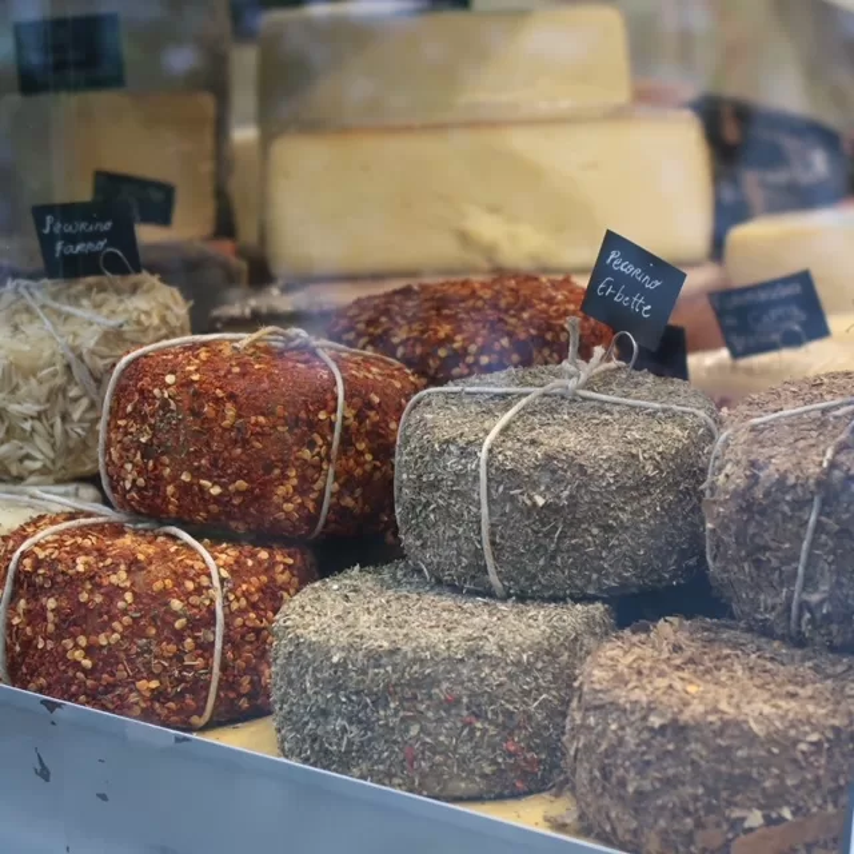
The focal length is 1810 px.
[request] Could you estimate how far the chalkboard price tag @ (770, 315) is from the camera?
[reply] 1.07 meters
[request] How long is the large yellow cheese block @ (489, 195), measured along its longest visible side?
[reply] 0.33 meters
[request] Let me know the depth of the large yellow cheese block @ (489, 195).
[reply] 1.36 meters
